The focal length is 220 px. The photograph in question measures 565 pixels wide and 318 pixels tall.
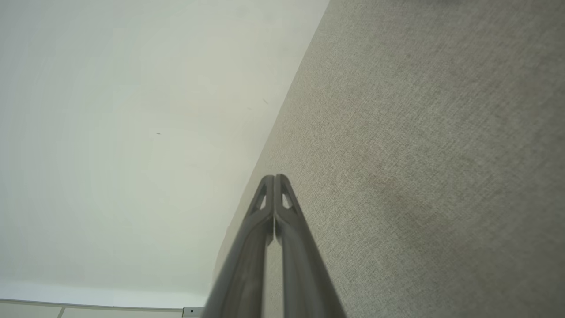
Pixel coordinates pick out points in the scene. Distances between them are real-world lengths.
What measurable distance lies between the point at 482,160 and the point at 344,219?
0.110 metres

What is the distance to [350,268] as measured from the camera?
7.11 inches

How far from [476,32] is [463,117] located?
0.056 m

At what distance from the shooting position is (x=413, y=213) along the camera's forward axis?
144mm

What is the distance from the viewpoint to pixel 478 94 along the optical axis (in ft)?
0.409

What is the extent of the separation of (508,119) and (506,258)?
7.1cm

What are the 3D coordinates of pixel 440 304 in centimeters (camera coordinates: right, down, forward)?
(8.8, 7.3, 11.8)

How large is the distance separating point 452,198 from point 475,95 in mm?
63

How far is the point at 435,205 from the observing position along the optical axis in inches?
5.22

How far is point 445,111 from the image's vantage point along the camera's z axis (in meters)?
0.140

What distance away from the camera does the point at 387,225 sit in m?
0.159

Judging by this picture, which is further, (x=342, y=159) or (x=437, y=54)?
(x=342, y=159)

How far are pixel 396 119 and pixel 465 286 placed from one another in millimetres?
121

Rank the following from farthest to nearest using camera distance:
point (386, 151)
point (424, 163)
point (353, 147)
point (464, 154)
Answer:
point (353, 147)
point (386, 151)
point (424, 163)
point (464, 154)

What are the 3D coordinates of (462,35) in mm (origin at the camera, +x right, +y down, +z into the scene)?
(118, -92, 138)

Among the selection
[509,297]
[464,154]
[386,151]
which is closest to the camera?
[509,297]

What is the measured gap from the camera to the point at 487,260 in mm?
105

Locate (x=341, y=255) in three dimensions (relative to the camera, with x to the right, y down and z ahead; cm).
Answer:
(5.1, 7.1, 19.2)

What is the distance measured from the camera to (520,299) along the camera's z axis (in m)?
0.091

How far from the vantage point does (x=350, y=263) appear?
18.2 centimetres

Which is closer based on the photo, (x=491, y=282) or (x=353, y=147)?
(x=491, y=282)

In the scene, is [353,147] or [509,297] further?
[353,147]
